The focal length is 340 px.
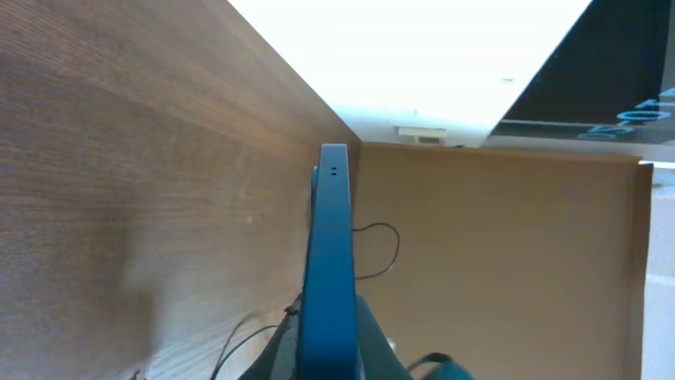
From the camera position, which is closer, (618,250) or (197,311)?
(197,311)

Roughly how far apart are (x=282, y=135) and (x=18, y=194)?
1.233 ft

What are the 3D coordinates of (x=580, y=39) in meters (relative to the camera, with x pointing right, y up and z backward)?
(0.355, 0.221, -0.497)

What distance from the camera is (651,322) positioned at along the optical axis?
0.897 meters

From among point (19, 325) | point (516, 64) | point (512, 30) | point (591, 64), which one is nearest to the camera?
point (19, 325)

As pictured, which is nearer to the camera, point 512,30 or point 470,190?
point 512,30

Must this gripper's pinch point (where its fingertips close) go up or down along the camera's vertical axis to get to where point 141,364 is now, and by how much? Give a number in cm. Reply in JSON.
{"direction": "down", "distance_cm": 12.9}

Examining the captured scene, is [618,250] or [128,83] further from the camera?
[618,250]

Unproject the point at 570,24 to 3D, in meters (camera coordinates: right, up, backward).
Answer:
(0.248, 0.177, -0.362)

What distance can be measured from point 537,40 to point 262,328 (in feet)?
1.848

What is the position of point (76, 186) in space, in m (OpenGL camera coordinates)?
(-0.188, 0.003, -0.243)

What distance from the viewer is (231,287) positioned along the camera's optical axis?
1.495 ft

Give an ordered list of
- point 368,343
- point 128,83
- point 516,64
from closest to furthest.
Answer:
point 368,343, point 128,83, point 516,64

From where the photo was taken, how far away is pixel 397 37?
1.413 feet

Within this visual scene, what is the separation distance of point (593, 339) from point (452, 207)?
1.639 feet

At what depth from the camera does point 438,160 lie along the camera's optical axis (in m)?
1.066

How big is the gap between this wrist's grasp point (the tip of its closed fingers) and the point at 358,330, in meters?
0.025

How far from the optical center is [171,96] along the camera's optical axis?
0.320 metres

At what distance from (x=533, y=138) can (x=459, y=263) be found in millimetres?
418

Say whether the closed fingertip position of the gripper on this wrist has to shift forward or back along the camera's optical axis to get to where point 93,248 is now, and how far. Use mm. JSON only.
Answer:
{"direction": "forward", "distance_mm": 165}

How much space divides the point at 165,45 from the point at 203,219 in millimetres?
180

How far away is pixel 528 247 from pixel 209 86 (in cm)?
94.8

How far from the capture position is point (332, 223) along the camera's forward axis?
0.096m

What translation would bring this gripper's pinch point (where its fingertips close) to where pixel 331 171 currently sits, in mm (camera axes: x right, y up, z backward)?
(-1, 40, -19)

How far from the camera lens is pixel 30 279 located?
0.221 m

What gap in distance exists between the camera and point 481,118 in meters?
0.749

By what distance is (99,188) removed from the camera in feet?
0.856
